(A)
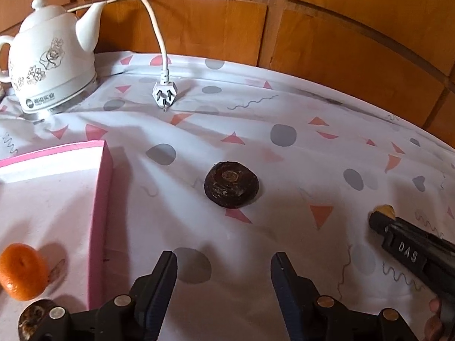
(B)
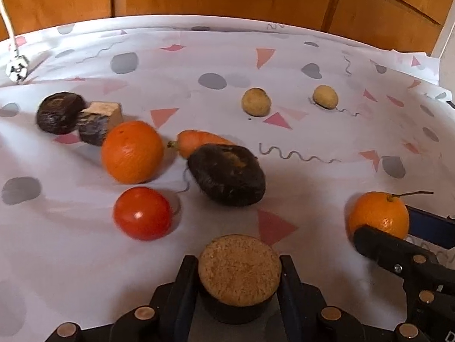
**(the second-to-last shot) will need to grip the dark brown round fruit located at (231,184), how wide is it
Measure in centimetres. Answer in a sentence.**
The width of the dark brown round fruit located at (231,184) is 4.2 cm.

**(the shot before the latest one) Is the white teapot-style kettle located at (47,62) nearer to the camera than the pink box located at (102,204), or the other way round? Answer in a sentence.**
Checking the pink box located at (102,204) against the white teapot-style kettle located at (47,62), the one with less depth is the pink box.

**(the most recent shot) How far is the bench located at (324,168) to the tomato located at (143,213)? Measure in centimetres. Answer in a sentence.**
As the crow flies, the bench located at (324,168) to the tomato located at (143,213) is 14.3 cm.

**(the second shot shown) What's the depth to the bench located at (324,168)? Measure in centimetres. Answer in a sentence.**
The photo places the bench located at (324,168) at a depth of 20.2 cm.

